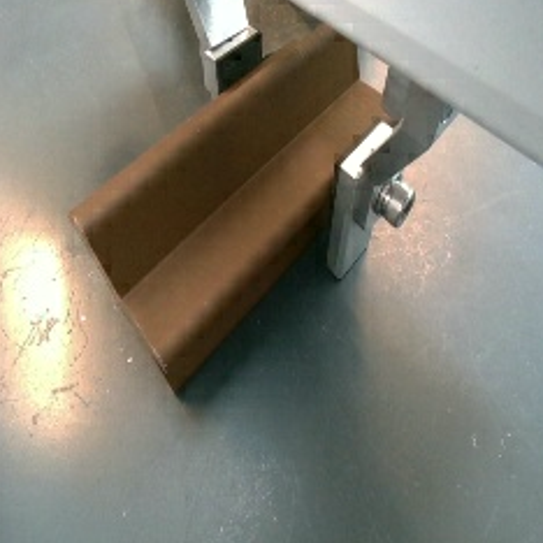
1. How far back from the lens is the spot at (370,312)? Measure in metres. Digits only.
0.130
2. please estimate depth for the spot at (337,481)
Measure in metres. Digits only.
0.106
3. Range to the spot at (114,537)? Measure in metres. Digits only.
0.102
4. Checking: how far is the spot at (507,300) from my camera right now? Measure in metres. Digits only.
0.129
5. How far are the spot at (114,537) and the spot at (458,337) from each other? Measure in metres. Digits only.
0.117
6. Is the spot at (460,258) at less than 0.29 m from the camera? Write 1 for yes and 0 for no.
1
